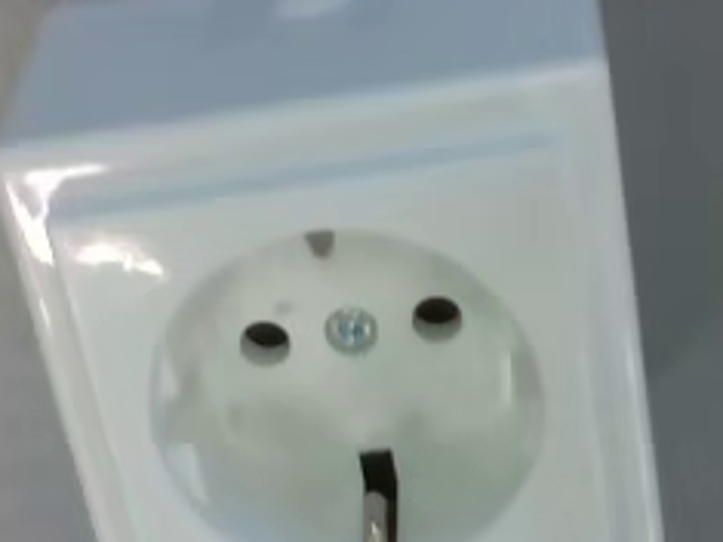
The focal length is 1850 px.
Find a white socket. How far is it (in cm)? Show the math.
Pixel: (321, 238)
Opposite edges: (38, 332), (627, 252)
Size in pixels = sqrt((627 - 38)**2 + (332 - 252)**2) = 594 px
Actual size ~ 5.9 cm
Distance = focal length * actual size / size in pixels = 1850 * 5.9 / 594 = 18.4 cm
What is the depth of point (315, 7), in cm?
19.9
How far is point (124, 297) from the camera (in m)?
0.181
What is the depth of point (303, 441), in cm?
20.7
